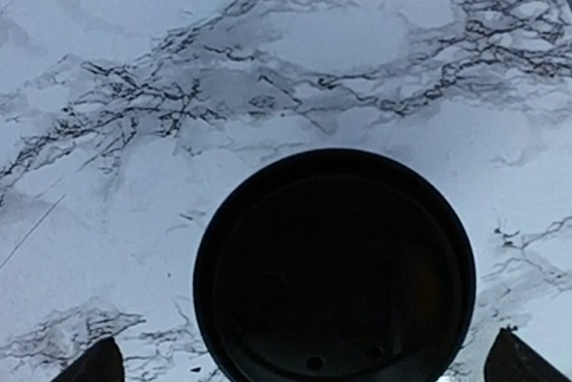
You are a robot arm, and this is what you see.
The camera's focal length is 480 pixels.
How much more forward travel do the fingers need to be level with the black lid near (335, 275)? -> 3.9 cm.
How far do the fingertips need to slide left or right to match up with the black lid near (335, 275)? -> Probably 0.9 cm to the right.
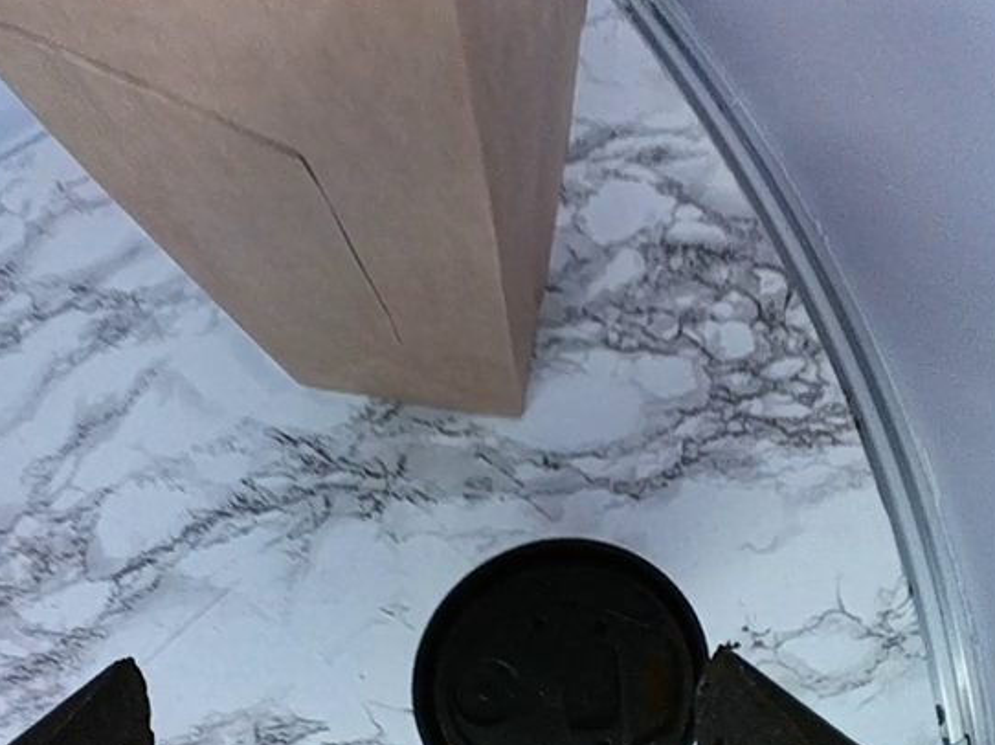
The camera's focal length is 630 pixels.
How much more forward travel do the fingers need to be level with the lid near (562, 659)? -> 5.0 cm.
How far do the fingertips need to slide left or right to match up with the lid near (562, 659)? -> Probably 3.9 cm to the right.
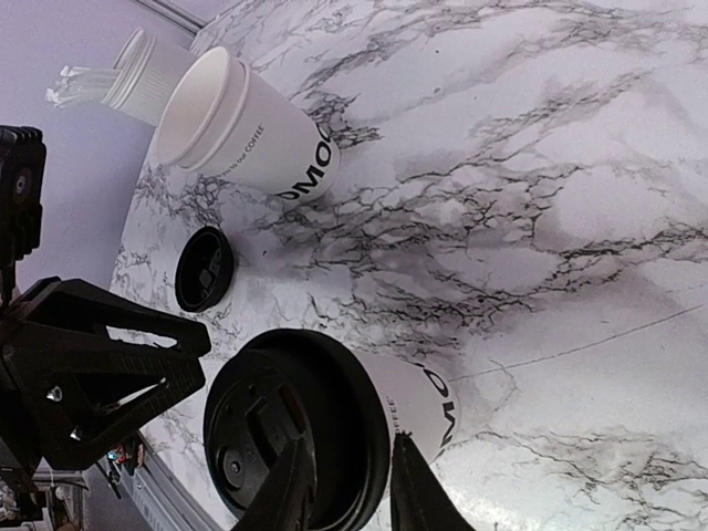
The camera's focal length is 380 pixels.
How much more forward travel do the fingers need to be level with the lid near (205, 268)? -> 28.9 cm.
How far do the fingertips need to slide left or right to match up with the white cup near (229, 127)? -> Probably 6.9 cm to the left.
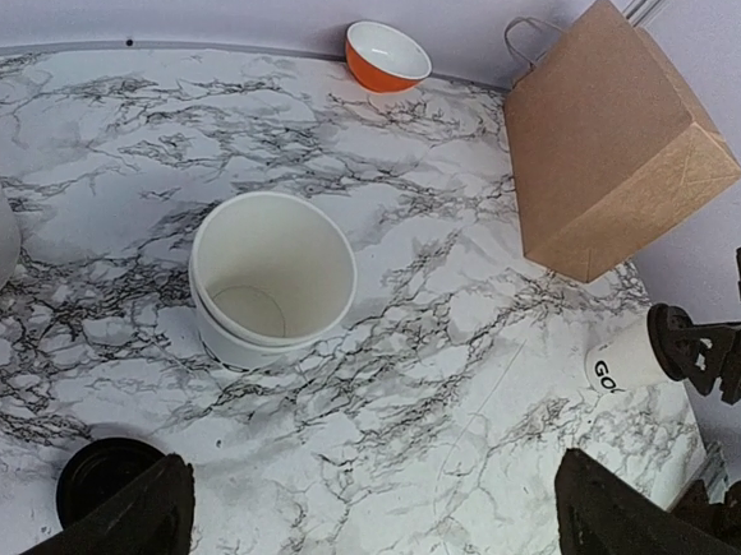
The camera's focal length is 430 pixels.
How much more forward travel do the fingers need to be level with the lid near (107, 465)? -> 8.3 cm.
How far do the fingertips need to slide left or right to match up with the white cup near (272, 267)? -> Probably 6.7 cm to the left.
